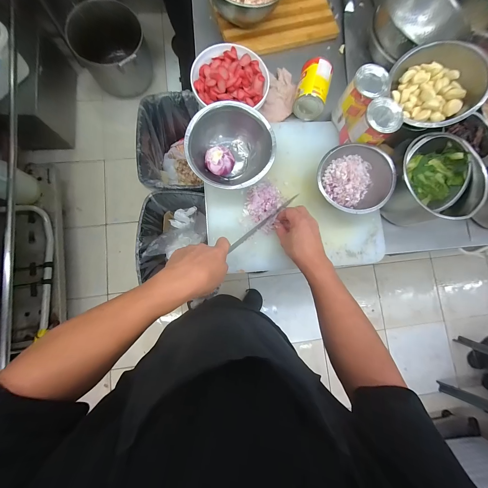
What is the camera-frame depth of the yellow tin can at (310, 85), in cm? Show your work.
Edges: (320, 57), (305, 121)
Real size parallel to the image plane ≈ 15.3 cm
Size in the image = √((320 - 305)² + (121 - 57)²) = 66 px
Focal length ≈ 220 px
Depth = focal length · real size / size in the image = 220 · 15.3 / 66 = 51.0 cm
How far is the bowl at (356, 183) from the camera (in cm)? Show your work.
Edges: (316, 179), (396, 179)
Real size parallel to the image plane ≈ 16.5 cm
Size in the image = 396 - 316 = 80 px
Depth = focal length · real size / size in the image = 220 · 16.5 / 80 = 45.4 cm
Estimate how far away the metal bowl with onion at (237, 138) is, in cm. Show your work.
Edges: (184, 144), (276, 144)
Real size parallel to the image plane ≈ 19.0 cm
Size in the image = 276 - 184 = 92 px
Depth = focal length · real size / size in the image = 220 · 19.0 / 92 = 45.4 cm
